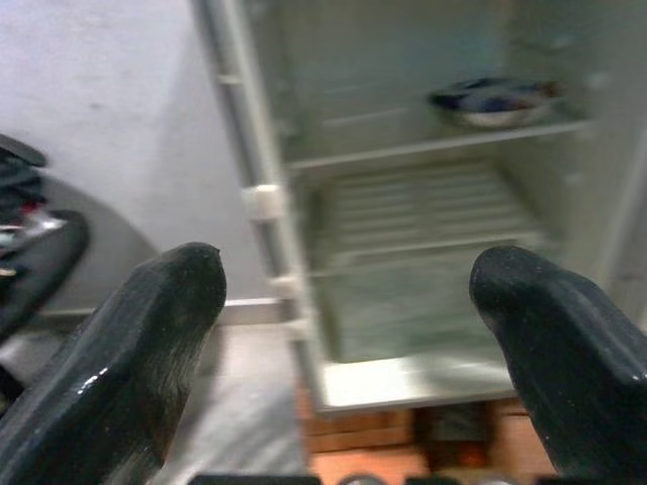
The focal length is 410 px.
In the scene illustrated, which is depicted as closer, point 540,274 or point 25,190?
point 540,274

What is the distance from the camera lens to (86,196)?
948 millimetres

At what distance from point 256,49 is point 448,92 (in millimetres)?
286

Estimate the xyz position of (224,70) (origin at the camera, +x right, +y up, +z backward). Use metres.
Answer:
(-0.089, 0.153, -0.370)

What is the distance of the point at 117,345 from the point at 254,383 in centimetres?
100.9

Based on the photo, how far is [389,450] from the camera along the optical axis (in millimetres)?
786

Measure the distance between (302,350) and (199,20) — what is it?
16.56 inches

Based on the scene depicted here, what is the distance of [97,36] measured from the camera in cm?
76.3

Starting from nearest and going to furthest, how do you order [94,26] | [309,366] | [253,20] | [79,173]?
[253,20]
[309,366]
[94,26]
[79,173]

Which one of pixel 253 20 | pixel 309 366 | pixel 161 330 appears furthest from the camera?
pixel 309 366

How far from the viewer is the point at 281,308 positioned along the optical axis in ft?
1.754

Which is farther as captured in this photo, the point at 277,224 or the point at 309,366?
the point at 309,366

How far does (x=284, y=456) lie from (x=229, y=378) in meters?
0.254

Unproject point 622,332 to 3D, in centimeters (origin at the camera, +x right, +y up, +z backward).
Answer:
(4.5, -1.4, -6.2)

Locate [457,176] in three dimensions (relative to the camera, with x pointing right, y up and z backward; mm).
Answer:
(243, 116, -748)

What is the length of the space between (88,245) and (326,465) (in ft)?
2.138

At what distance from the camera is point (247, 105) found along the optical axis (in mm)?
394

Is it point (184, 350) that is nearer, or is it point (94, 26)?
point (184, 350)

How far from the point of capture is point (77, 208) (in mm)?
967

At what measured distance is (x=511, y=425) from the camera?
2.195 ft

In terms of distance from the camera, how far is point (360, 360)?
74.2cm

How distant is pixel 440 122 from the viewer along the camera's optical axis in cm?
52.4
